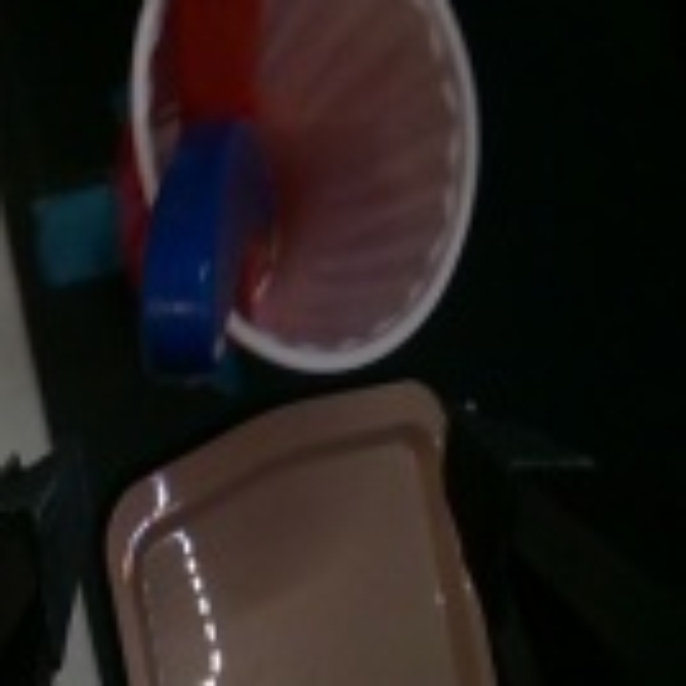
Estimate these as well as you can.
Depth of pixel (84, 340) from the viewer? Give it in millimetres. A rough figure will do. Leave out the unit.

292

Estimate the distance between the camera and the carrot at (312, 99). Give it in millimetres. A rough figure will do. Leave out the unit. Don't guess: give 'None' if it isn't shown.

None

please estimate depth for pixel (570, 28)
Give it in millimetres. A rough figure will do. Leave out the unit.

431

